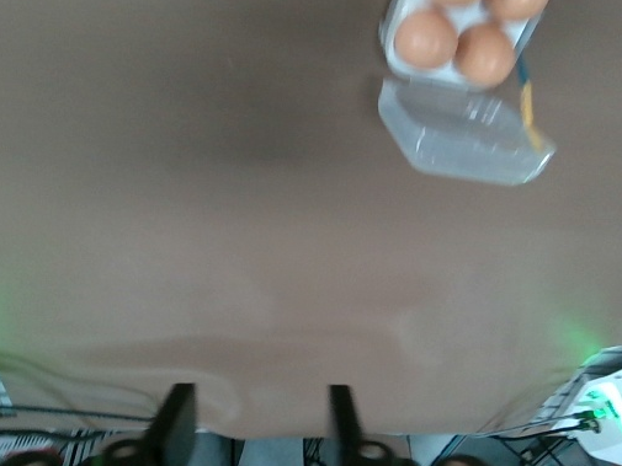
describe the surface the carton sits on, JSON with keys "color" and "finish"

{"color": "brownish tan", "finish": "smooth, slightly glossy"}

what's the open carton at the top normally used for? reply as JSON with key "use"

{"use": "holding and protecting eggs"}

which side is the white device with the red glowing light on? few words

Lower right, but the light's green

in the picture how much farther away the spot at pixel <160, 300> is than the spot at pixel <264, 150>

11.4 cm

